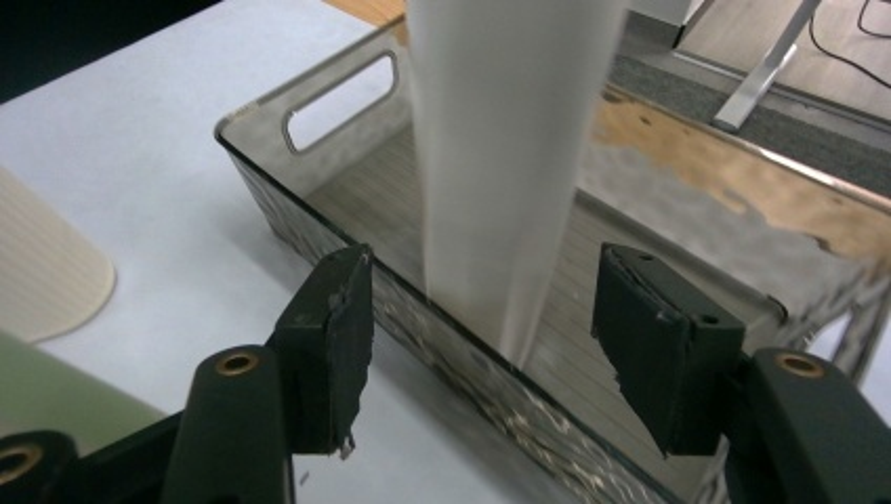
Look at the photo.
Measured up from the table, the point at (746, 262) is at 15 mm.
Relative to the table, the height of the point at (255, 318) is 0 mm.
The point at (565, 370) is 0 mm above the table.
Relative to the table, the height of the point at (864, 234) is 59 mm.
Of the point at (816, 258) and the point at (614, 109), the point at (614, 109) is higher.
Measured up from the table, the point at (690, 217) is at 23 mm.
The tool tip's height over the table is 121 mm.
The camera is 218 mm above the table.
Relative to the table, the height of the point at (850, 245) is 52 mm.
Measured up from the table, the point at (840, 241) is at 51 mm.
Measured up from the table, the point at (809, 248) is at 40 mm.
